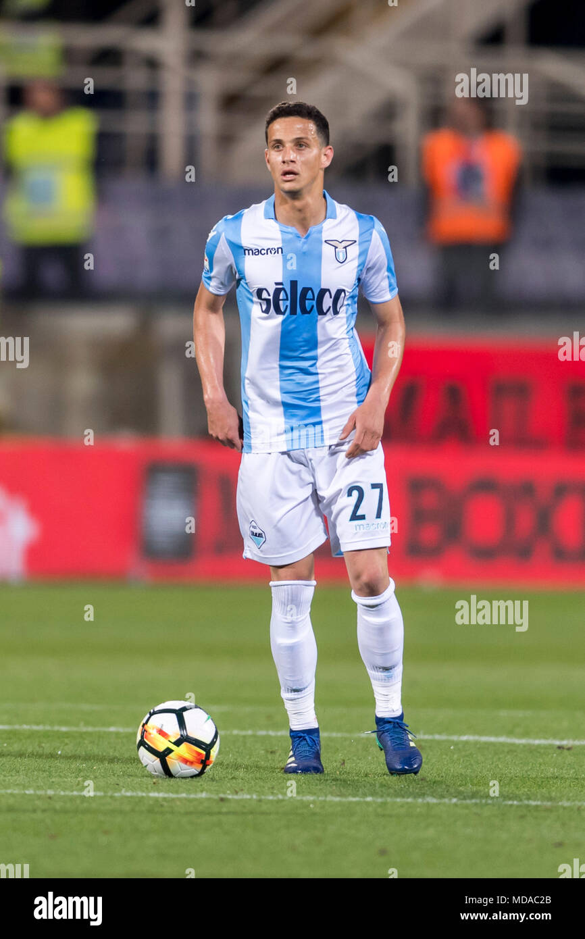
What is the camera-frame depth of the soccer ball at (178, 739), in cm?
593.0
